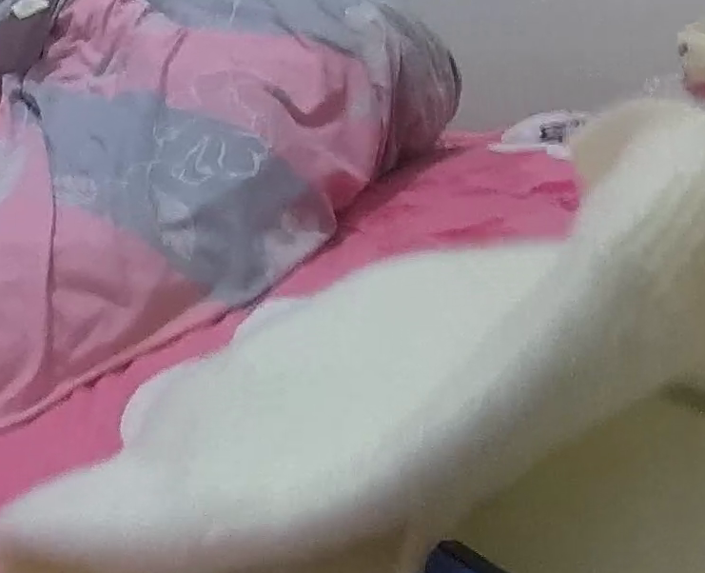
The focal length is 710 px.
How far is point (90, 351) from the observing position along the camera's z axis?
446 millimetres

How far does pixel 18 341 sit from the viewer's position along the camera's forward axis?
42.4 cm

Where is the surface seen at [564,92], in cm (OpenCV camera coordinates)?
(47.1, -42.3, 147.4)

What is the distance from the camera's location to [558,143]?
0.773 meters

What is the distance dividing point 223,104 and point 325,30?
188 millimetres

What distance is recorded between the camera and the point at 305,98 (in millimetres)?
618

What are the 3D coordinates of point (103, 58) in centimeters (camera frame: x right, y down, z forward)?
(-23.4, -23.1, 65.1)

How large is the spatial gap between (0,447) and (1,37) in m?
0.498

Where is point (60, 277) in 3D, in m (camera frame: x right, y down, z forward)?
(-0.195, -0.009, 0.454)

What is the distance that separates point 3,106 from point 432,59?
0.460 metres

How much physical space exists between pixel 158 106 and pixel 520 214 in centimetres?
30.8

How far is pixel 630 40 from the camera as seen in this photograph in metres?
1.368

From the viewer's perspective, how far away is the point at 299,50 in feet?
2.161

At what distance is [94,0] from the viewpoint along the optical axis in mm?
699

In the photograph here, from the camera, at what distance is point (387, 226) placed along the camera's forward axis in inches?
24.07

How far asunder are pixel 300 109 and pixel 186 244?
0.591 feet

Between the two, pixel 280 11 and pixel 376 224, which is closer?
pixel 376 224

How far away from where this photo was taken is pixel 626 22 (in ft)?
4.453

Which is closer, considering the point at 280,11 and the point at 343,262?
the point at 343,262

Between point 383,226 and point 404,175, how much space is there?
16.2 cm
